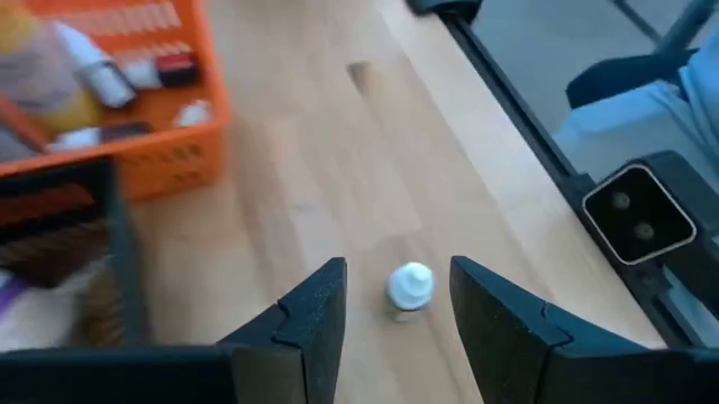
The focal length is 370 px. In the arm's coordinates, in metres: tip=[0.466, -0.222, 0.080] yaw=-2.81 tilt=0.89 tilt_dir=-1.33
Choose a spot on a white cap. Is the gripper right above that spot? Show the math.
White cap: pixel (409, 287)
Going straight down, the gripper lands at: (366, 328)
Offset right in the picture ≈ 0.013 m
Offset up in the picture ≈ 0.008 m
Picture right, in the arm's axes = (cos(yaw), sin(yaw)) = (cos(-2.81), sin(-2.81)) = (-0.946, -0.326)
Picture up, in the arm's axes = (-sin(yaw), cos(yaw)) = (0.326, -0.946)
Move = offset right × picture right + offset up × picture up = 0.013 × (-0.946, -0.326) + 0.008 × (0.326, -0.946) = (-0.010, -0.012) m
Goal = tip + move = (0.466, -0.222) + (-0.010, -0.012) = (0.456, -0.234) m
Length of the move = √((-0.010)² + (-0.012)²) = 0.016 m
Lined up (within 0.02 m)? 0.016 < 0.02, so yes
